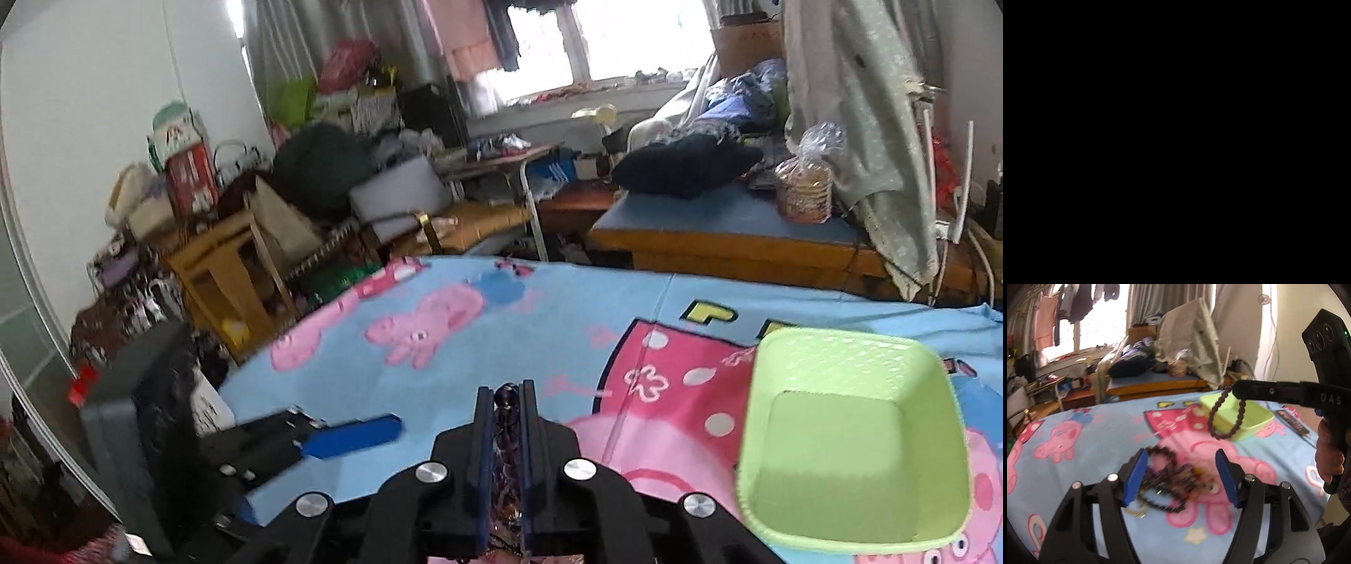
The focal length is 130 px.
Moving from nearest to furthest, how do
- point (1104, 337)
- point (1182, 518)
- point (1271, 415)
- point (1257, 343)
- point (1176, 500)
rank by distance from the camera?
point (1182, 518) → point (1176, 500) → point (1271, 415) → point (1257, 343) → point (1104, 337)

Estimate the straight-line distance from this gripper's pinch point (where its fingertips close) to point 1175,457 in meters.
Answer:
0.100

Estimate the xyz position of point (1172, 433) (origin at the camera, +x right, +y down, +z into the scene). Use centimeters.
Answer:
(-2.0, 2.9, 29.7)

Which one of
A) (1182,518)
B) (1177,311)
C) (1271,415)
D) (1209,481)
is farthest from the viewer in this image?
(1177,311)

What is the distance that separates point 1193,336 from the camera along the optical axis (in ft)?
1.633

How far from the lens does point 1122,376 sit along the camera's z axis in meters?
0.538

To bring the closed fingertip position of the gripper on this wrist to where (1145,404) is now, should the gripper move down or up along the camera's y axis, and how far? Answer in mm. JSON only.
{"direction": "up", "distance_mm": 84}

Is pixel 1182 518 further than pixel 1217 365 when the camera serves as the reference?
No

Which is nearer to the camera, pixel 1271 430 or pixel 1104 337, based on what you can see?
pixel 1271 430

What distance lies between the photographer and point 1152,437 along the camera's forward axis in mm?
280

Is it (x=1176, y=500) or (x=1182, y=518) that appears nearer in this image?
(x=1182, y=518)

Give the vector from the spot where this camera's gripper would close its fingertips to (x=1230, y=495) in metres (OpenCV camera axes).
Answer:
(0.032, 0.014, -0.059)

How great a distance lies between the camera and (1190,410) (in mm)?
386

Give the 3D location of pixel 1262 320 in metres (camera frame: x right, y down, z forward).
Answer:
(0.406, -0.497, 0.421)

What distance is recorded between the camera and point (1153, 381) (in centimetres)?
49.8

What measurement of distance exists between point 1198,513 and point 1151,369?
0.655 m

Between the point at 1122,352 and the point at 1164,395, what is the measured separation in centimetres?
106.8

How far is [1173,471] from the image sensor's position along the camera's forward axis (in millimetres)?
199

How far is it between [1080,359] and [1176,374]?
3.396 feet

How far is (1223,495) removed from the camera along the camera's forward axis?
17.6 cm

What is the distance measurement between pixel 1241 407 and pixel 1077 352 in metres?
2.019

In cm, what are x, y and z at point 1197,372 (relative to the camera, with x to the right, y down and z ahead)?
(7.3, -21.5, 57.4)

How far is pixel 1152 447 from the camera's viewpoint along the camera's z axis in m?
0.258

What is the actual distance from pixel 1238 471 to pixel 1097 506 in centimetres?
19.5

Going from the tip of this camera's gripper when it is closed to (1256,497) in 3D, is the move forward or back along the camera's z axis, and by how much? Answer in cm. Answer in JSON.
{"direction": "back", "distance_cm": 7.6}

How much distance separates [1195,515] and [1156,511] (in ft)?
0.179

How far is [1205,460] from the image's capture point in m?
0.237
